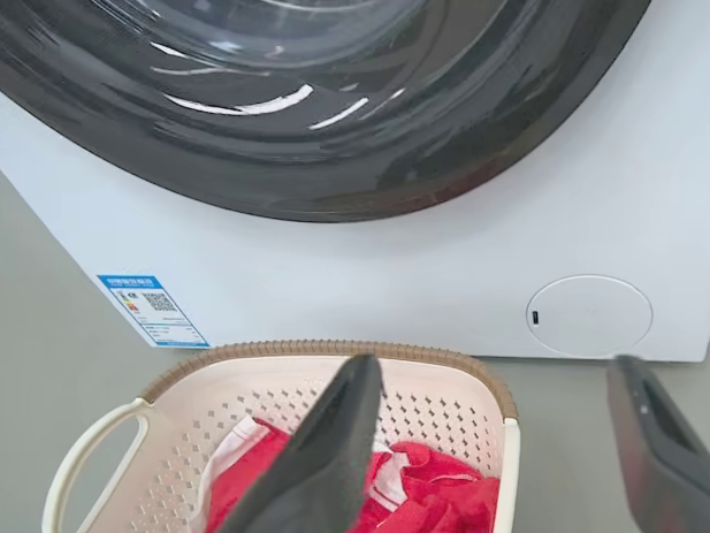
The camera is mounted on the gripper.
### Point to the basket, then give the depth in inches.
(x=129, y=519), 16.4 inches

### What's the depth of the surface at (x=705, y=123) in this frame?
Depth: 12.0 inches.

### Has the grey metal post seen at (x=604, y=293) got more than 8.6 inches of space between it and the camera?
I can't find the grey metal post in this picture.

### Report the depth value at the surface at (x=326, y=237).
I'd estimate 18.4 inches.

